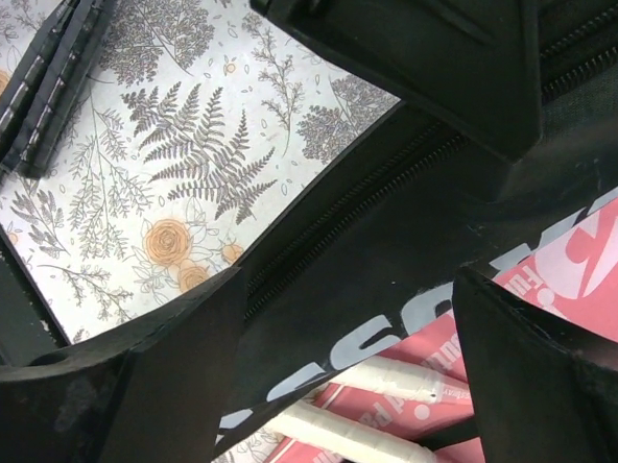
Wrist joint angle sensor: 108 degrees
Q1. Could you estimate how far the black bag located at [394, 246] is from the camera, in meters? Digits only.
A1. 0.166

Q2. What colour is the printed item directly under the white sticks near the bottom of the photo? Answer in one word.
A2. Pink

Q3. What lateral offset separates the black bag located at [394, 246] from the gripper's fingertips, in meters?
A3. 0.017 right

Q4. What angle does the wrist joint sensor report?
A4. The wrist joint sensor reports 108 degrees.

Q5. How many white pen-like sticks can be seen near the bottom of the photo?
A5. Two

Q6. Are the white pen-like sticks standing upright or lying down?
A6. Lying down

